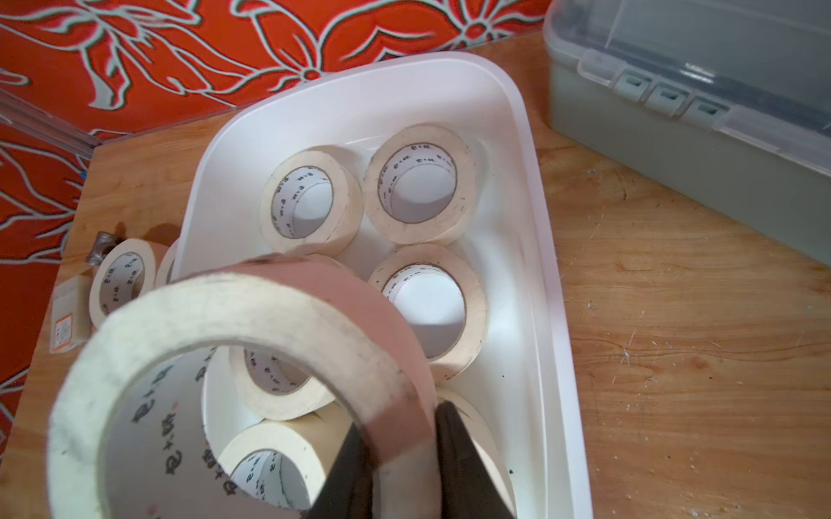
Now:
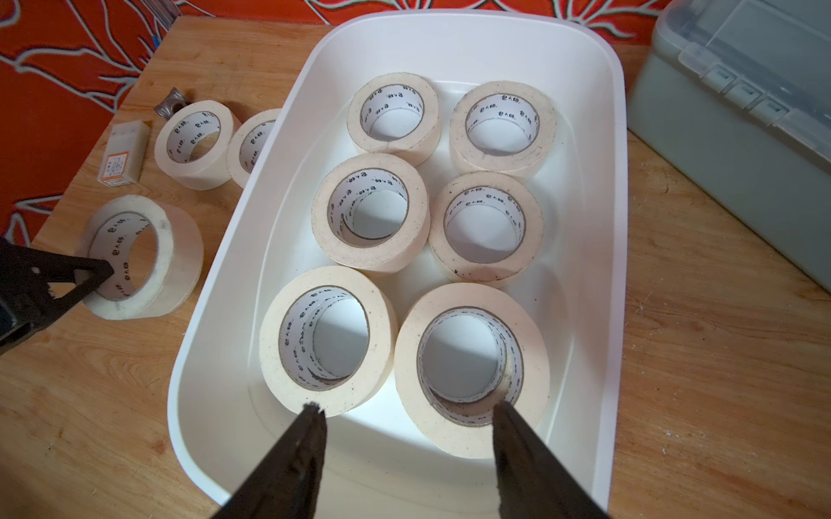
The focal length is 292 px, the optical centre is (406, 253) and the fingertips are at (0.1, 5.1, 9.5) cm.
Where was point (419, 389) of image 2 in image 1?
out of view
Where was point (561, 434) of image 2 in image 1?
out of view
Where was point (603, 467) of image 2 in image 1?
out of view
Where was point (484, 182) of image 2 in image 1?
[411, 259]
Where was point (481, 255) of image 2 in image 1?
[434, 340]
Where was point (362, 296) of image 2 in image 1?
[295, 458]
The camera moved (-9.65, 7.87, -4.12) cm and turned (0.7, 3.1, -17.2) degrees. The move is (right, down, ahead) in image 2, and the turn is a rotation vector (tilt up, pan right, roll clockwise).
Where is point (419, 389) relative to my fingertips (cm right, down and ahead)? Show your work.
Same point in image 1: out of view, so can't triangulate
Estimated depth ≈ 22.3 cm
Right of the camera ≈ 0.9 cm
Down from the camera ≈ 9.7 cm
From the fingertips = (right, down, depth) - fingertips = (0.9, 9.7, 22.3) - (0.1, 5.1, 9.5) = (0.8, 4.6, 12.8) cm
Would closing now pinch that exact spot? no
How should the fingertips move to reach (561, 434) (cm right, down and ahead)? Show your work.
Same point in image 1: out of view, so can't triangulate
Estimated depth ≈ 22.7 cm
Right of the camera ≈ 12.1 cm
Down from the camera ≈ 13.2 cm
From the fingertips = (right, down, depth) - fingertips = (12.1, 13.2, 22.7) - (0.1, 5.1, 9.5) = (12.0, 8.1, 13.2) cm
Would closing now pinch that exact spot? no
